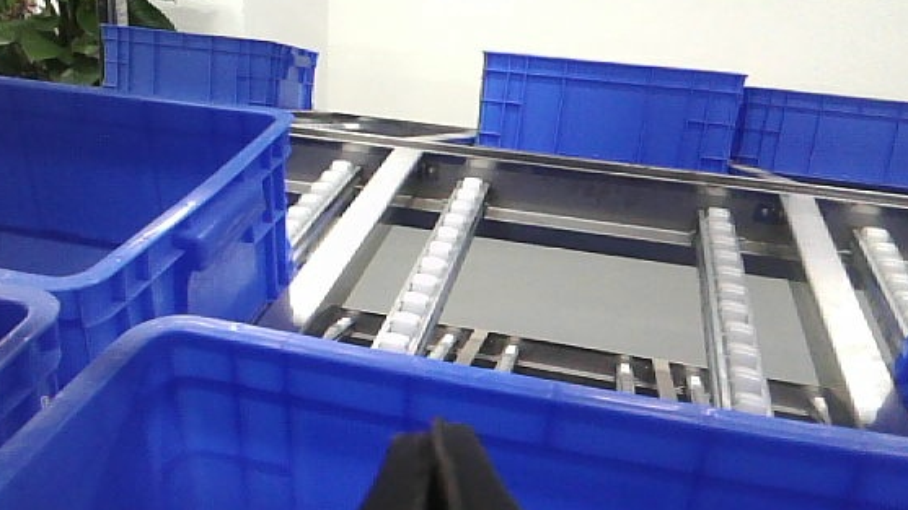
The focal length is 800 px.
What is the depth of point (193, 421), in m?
0.439
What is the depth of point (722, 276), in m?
0.854
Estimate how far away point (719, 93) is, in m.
1.353
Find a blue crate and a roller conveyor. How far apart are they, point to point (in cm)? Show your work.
Blue crate: at (149, 62), depth ≈ 183.3 cm
Roller conveyor: at (830, 241), depth ≈ 90.1 cm
Offset in the image plane ≈ 115.6 cm
Depth offset = 183.3 - 90.1 = 93.2 cm
Distance = √(offset in the image plane² + depth offset²) = √(115.6² + 93.2²) = 148.5 cm
